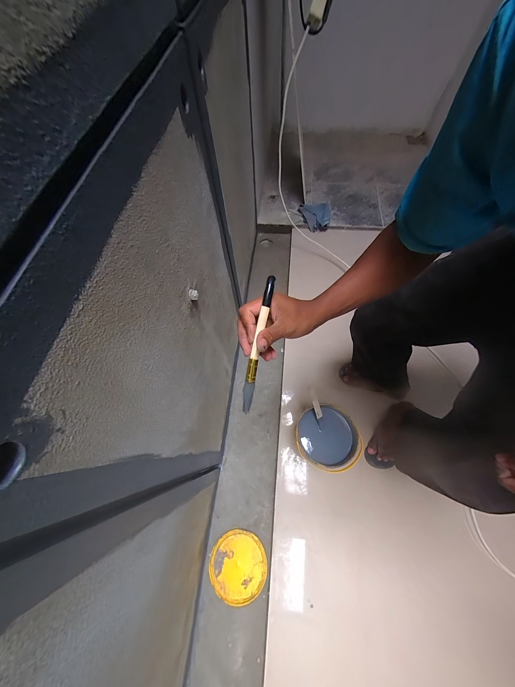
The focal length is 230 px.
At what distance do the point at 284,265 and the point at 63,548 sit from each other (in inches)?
51.67

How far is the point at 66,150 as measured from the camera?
17.6 cm

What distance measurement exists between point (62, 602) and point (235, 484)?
719 millimetres

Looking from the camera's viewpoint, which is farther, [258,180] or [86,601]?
[258,180]

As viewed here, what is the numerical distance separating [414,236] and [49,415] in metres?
0.438

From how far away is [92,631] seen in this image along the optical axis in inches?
9.98

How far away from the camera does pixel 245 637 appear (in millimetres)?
682

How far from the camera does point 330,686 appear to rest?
0.617 m

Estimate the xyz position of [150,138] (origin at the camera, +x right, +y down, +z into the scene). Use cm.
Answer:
(-12.7, -24.2, 27.2)

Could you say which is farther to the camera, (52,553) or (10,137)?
(52,553)

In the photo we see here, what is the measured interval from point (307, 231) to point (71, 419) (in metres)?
1.317

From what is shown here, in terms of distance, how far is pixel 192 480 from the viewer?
0.565 metres

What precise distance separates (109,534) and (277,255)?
129.7 centimetres

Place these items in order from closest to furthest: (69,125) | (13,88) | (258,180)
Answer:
(13,88), (69,125), (258,180)

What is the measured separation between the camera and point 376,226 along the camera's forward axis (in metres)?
1.267

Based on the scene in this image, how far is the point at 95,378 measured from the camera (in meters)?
0.226

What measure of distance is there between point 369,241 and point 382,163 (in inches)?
24.43

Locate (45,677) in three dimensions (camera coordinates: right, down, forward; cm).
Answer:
(-18.3, 28.7, 19.7)

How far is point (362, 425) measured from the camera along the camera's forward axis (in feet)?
2.928

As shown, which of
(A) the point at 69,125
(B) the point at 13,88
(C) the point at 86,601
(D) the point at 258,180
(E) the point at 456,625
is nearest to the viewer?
(B) the point at 13,88

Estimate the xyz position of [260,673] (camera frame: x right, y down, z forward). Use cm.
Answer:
(0.8, 92.3, 64.2)

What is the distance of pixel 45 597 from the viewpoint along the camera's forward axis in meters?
0.193

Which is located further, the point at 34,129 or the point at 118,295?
the point at 118,295
